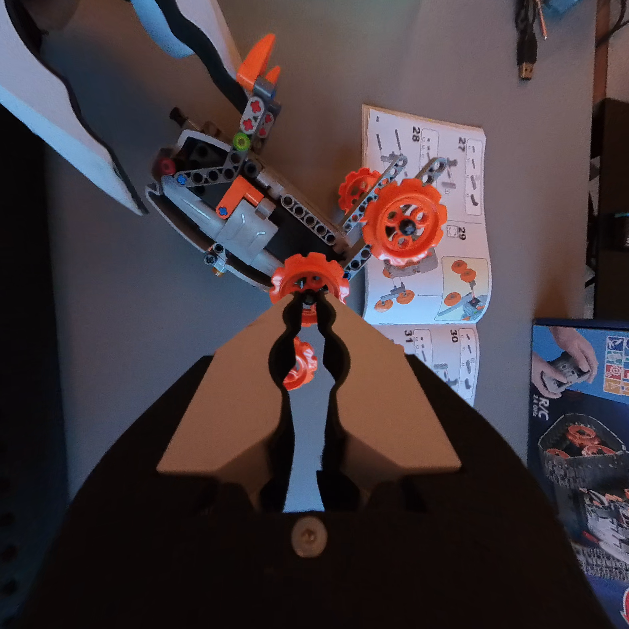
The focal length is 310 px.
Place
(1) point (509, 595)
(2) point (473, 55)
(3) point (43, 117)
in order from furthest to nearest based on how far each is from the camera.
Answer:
(2) point (473, 55) > (3) point (43, 117) > (1) point (509, 595)

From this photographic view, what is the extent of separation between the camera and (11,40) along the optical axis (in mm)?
110

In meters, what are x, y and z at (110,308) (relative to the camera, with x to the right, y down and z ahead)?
(-0.141, -0.003, 0.213)

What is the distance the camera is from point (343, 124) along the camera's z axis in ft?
0.849

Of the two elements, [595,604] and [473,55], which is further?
[473,55]

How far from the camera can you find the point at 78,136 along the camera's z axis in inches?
4.87

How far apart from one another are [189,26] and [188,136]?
0.136 ft

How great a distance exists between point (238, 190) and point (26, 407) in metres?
0.185

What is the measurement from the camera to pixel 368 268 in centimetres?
25.8

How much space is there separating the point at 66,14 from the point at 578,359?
0.437 metres

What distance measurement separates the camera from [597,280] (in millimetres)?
352

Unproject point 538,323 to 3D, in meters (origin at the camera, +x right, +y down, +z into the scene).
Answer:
(0.234, 0.011, 0.321)

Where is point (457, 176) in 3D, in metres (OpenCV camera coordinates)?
(0.134, -0.128, 0.291)

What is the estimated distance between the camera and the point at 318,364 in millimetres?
258

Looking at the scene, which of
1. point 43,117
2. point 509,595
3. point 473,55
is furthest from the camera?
point 473,55

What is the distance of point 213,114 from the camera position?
0.229 meters

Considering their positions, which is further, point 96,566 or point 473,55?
point 473,55

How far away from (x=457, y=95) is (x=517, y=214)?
0.418 feet

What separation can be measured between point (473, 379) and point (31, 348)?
35.1 cm

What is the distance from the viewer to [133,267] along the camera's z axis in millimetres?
217

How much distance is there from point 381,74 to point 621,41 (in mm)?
310

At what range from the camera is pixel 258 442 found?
0.068 meters
